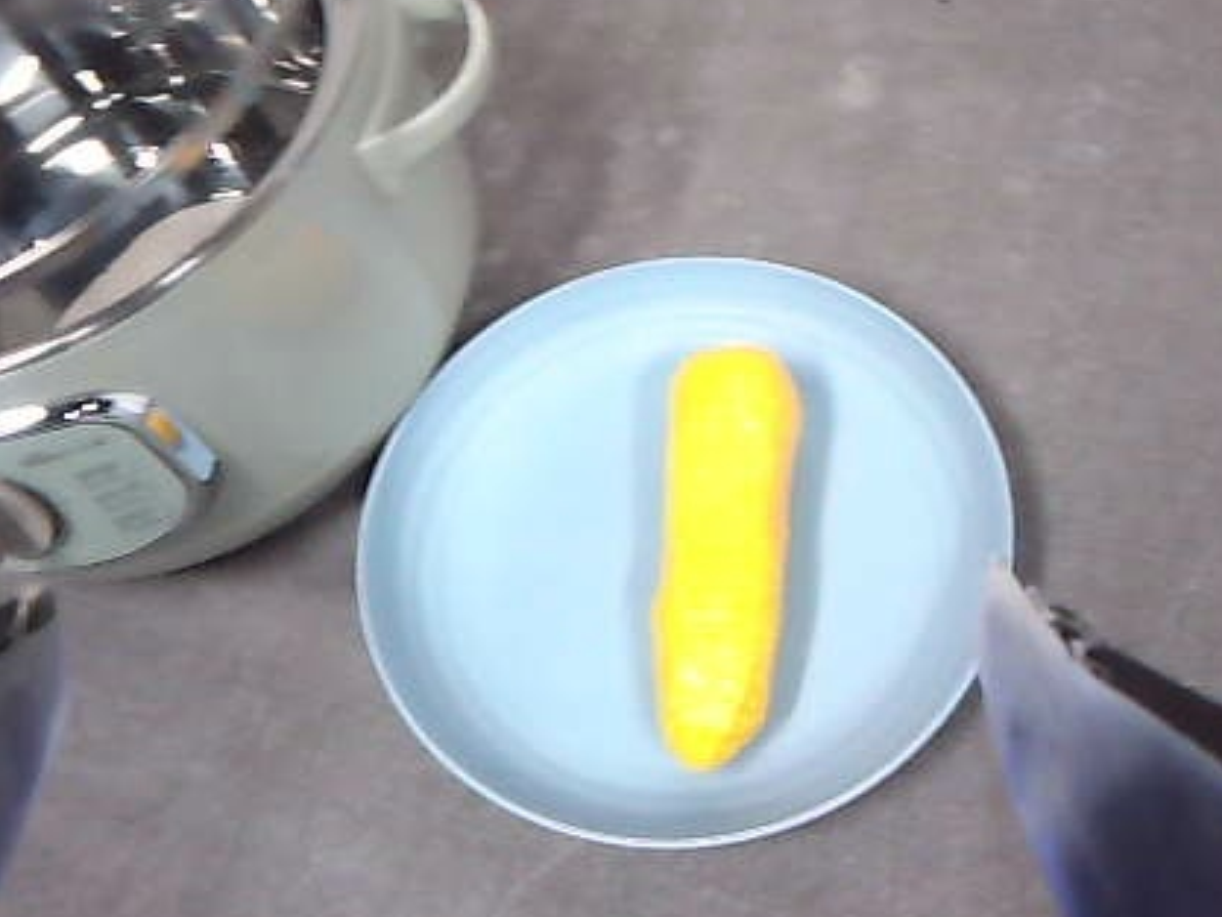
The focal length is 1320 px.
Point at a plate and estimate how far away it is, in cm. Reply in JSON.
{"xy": [479, 522], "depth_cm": 44.2}
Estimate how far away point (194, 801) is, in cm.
41.5
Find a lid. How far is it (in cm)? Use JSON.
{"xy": [13, 27], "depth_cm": 49.8}
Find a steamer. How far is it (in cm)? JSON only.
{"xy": [247, 347], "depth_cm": 38.5}
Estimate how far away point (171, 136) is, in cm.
52.3
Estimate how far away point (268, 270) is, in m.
0.377
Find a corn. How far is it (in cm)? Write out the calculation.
Pixel: (722, 546)
Edges: (706, 772), (740, 343)
Size in pixels = √((740 − 706)² + (772 − 343)²) = 430 px
Actual size ≈ 13.0 cm
Depth = focal length × actual size / size in pixels = 1320 × 13.0 / 430 = 39.9 cm
